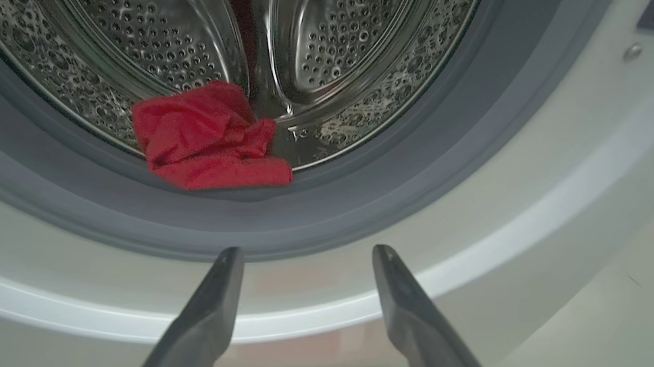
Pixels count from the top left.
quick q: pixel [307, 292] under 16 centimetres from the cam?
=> no
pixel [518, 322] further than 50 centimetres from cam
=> no
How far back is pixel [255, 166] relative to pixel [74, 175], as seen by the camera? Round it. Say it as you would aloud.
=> six centimetres
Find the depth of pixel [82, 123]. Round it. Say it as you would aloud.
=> twenty-one centimetres
